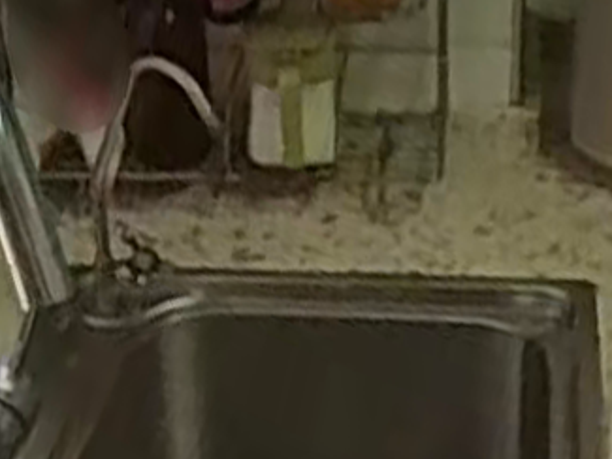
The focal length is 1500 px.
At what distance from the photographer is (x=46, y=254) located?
0.595m

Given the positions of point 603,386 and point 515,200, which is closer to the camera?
point 603,386

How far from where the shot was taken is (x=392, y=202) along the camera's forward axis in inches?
46.88

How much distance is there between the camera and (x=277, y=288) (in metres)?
1.103

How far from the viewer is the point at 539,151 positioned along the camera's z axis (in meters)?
1.272

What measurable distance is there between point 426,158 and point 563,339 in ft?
0.975

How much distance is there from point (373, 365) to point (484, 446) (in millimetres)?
100

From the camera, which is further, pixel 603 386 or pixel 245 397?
pixel 245 397

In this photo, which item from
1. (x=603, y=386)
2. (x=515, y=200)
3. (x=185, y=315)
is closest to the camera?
(x=603, y=386)

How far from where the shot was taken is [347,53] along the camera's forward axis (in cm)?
121.1

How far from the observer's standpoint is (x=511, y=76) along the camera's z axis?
1.241m

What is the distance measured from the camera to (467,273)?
1.100m

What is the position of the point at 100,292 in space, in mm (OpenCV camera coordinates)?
(-143, 44, 1060)

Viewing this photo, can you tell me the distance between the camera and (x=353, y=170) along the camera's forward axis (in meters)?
1.198

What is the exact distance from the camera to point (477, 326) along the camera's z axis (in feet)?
3.492

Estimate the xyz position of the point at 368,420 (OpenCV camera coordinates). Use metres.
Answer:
(0.046, 0.141, 1.107)

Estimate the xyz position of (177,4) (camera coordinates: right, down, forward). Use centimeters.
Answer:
(-9.3, -16.5, 111.9)

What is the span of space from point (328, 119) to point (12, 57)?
0.243 m

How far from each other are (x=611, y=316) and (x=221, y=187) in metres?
0.334

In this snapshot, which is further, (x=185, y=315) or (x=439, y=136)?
(x=439, y=136)

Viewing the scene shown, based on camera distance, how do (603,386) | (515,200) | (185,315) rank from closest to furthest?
(603,386) → (185,315) → (515,200)

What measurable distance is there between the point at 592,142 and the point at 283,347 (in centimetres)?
32.9

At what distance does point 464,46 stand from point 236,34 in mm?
194
